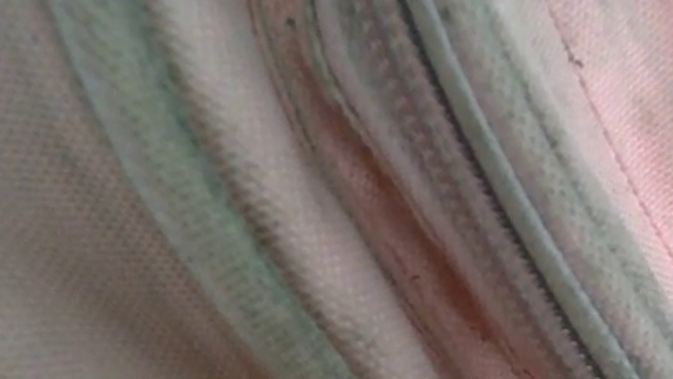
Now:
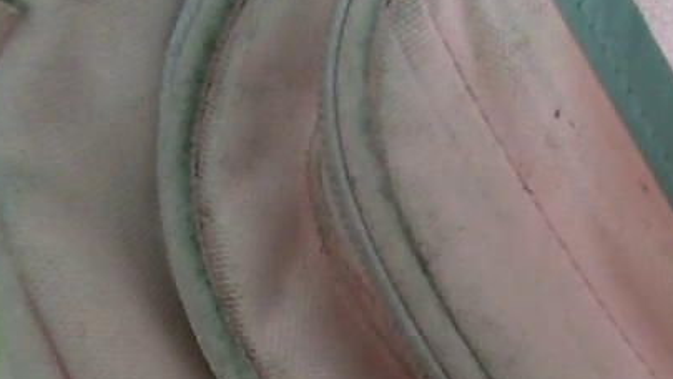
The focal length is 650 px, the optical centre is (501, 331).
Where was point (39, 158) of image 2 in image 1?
out of view
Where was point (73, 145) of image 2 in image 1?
out of view
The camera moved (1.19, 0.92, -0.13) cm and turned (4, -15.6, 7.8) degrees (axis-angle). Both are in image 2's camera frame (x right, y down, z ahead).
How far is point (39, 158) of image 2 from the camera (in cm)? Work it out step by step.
In image 1: out of view, so can't triangulate
Estimated depth ≈ 8.2 cm
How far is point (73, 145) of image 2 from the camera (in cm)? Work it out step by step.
In image 1: out of view, so can't triangulate
Estimated depth ≈ 8.3 cm
